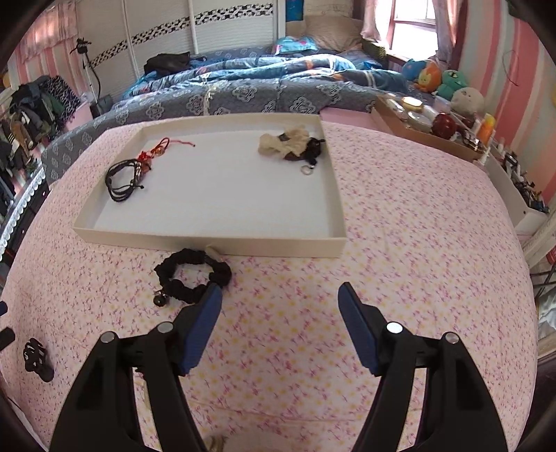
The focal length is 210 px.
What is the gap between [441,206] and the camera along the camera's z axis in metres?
0.244

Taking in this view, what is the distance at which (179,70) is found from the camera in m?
1.462

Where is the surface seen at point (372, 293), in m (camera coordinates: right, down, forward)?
(0.087, 0.060, 0.179)

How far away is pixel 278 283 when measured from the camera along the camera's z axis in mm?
187

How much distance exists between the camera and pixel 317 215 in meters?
0.230

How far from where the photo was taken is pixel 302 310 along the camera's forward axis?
17.2 centimetres

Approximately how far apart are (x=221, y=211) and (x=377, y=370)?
0.214 meters

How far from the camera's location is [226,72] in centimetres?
109.8

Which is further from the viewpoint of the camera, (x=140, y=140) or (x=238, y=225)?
(x=140, y=140)

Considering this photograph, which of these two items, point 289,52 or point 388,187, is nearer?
point 388,187

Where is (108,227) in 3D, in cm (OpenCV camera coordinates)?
(-22.8, -0.1, 22.1)

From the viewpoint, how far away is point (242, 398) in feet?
0.416

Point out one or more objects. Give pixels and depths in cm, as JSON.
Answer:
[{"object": "pink-clothed worktop", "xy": [417, 243], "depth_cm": 20.9}, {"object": "white tray", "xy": [209, 240], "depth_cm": 17.9}, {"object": "black scrunchie", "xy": [193, 278], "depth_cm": 18.8}]

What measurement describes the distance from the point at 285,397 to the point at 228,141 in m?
0.340

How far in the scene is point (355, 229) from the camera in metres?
0.221

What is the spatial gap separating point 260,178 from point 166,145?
0.195 m

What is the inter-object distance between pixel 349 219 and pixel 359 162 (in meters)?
0.113

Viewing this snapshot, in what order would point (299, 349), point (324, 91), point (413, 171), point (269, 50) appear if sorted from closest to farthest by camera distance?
1. point (299, 349)
2. point (413, 171)
3. point (324, 91)
4. point (269, 50)
